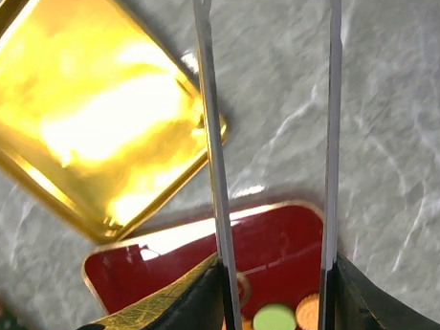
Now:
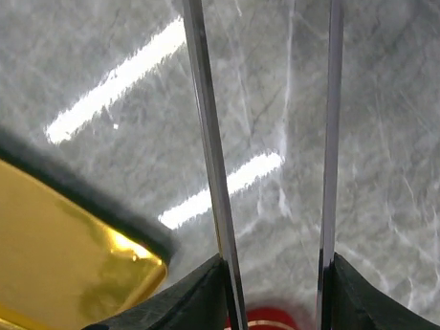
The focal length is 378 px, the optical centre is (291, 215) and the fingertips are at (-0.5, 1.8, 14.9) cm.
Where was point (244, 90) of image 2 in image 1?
out of view
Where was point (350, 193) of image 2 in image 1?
[388, 88]
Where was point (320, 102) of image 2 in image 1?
[379, 1]
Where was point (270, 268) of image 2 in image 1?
[310, 156]
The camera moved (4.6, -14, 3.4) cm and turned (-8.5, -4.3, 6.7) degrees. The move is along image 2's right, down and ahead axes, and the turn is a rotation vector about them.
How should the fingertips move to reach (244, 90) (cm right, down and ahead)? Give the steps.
In image 1: out of view, so can't triangulate
Estimated depth ~ 20.2 cm
Right of the camera = (x - centre x) * depth / focal length = (244 - 291) * 20.2 / 378 = -2.5 cm
Down from the camera = (y - centre y) * depth / focal length = (90 - 215) * 20.2 / 378 = -6.7 cm
From the fingertips = (right, down, depth) - fingertips = (-2.5, -6.7, 20.2) - (-0.5, 1.8, 14.9) = (-2.0, -8.5, 5.3) cm
If I closed now, would that point be between the fingertips? no
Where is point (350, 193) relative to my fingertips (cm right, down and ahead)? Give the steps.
In image 1: (388, 88)
Lens distortion: small
Corrected for the turn = (388, 88) rotated by (8.5, 4.3, -6.7) degrees = (406, 5)
Parallax in y = 5 - 193 = -188 px
Pixels from centre = 5 - 215 = -210 px
Depth = (focal length * move down - pixels from centre * move ahead) / parallax = (378 * (-14) - (-210) * 3.4) / (-188) = (-5292 - (-714)) / (-188) = -4578 / (-188) = 24.4 cm
Right of the camera = (x - centre x) * depth / focal length = (350 - 291) * 24.4 / 378 = 3.8 cm
Down from the camera = (y - centre y) * depth / focal length = (193 - 215) * 24.4 / 378 = -1.4 cm
From the fingertips = (right, down, depth) - fingertips = (3.8, -1.4, 24.4) - (-0.5, 1.8, 14.9) = (4.3, -3.2, 9.5) cm
If I closed now, would that point be between the fingertips? no
